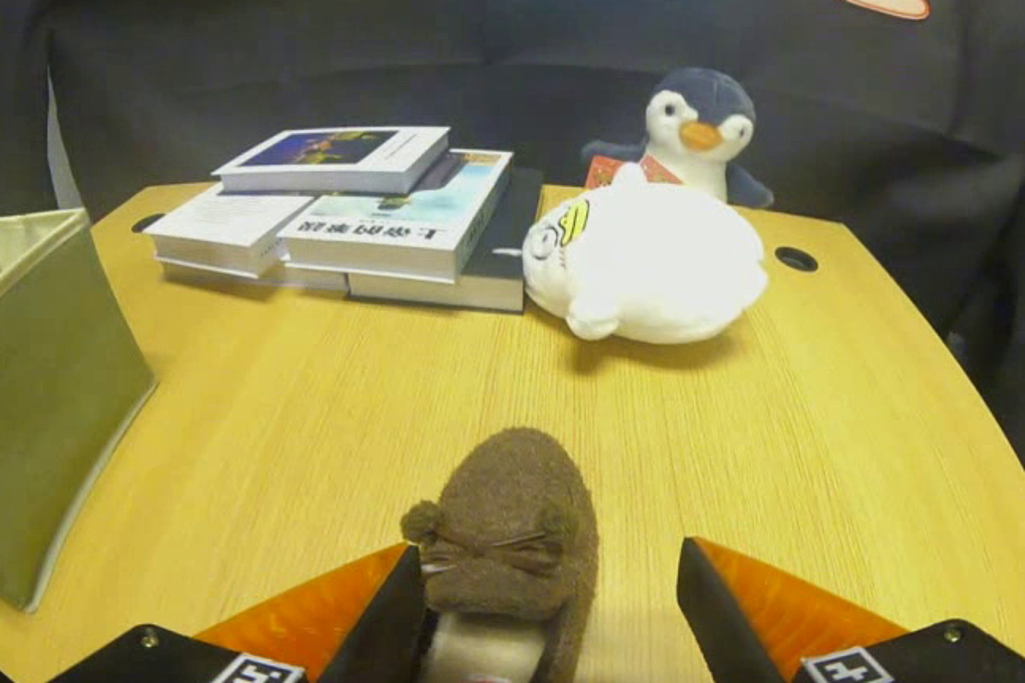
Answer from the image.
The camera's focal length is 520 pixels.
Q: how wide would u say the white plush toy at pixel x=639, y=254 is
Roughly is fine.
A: Approximately 19 cm.
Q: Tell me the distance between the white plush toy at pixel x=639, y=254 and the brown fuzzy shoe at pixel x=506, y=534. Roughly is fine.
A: They're about 25 cm apart.
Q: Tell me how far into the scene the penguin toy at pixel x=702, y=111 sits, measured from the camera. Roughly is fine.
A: Close to 40 cm.
